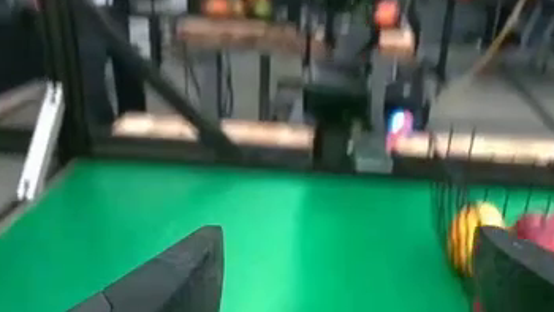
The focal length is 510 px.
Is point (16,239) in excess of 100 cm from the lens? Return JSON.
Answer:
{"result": false}
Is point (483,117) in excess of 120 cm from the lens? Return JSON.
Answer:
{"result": true}
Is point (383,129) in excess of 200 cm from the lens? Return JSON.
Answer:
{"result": false}
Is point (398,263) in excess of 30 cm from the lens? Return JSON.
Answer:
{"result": true}
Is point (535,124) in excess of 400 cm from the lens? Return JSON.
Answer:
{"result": false}
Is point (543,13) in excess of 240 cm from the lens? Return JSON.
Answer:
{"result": true}
